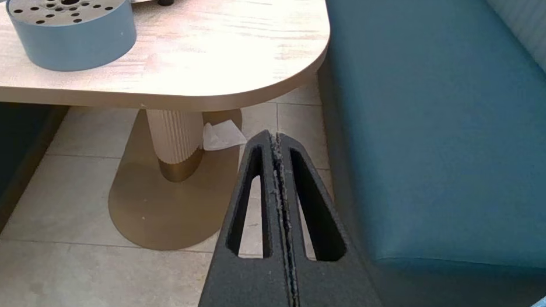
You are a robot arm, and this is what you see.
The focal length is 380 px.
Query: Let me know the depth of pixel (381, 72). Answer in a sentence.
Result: The distance between the lens and pixel (381, 72) is 913 millimeters.
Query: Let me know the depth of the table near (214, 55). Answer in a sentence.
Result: The distance between the lens and the table near (214, 55) is 394 millimeters.
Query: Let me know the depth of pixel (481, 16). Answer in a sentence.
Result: The distance between the lens and pixel (481, 16) is 1129 millimeters.
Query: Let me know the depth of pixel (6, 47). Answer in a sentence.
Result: The distance between the lens and pixel (6, 47) is 378 millimeters.
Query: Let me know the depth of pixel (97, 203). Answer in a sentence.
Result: The distance between the lens and pixel (97, 203) is 1096 millimeters.
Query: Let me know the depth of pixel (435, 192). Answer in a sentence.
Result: The distance between the lens and pixel (435, 192) is 676 millimeters.
